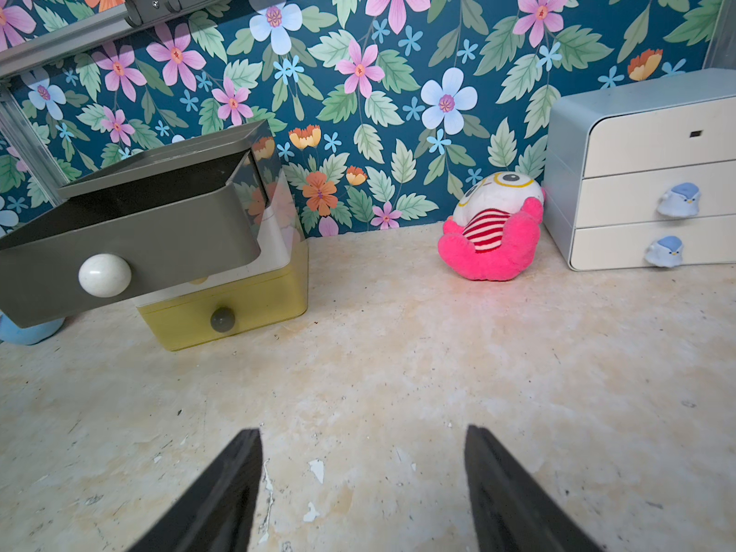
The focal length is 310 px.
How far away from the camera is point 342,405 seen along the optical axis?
0.296 m

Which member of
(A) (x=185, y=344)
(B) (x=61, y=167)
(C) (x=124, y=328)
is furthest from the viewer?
(B) (x=61, y=167)

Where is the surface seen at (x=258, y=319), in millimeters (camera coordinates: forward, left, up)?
(406, 145, -54)

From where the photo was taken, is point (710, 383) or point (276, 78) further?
point (276, 78)

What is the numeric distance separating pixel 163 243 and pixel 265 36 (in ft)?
1.383

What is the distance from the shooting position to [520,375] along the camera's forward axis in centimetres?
29.0

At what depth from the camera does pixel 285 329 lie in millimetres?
403

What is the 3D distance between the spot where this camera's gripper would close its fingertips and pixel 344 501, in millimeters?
174

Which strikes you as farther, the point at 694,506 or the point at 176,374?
the point at 176,374

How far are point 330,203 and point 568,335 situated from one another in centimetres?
44.4

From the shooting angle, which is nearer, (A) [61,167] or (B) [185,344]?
(B) [185,344]

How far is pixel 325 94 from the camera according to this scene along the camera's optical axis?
512mm

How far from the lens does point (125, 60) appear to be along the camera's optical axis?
1.709 ft

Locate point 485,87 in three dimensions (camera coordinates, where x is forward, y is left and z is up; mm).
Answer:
(480, -179, 272)

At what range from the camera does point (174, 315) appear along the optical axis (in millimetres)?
381

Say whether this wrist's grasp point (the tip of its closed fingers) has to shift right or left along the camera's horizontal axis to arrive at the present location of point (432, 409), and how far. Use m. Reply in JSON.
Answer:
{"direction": "right", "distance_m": 0.060}

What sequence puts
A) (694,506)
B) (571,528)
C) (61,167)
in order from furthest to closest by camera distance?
(61,167)
(694,506)
(571,528)

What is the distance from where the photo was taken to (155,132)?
1.909 feet

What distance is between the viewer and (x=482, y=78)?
1.557 ft

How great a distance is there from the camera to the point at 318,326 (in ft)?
1.298

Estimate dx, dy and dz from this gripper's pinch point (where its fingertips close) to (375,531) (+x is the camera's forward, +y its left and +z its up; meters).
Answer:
(0.118, -0.008, -0.114)

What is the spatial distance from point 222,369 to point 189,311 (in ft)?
0.275

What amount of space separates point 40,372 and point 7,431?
0.338 ft

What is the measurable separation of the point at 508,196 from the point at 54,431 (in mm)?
600

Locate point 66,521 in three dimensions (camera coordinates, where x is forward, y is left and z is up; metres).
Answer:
(0.255, 0.256, -0.194)

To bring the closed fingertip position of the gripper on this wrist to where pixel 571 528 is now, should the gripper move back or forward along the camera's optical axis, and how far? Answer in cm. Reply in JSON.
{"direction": "back", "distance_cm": 3.3}

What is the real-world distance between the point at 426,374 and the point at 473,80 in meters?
0.419
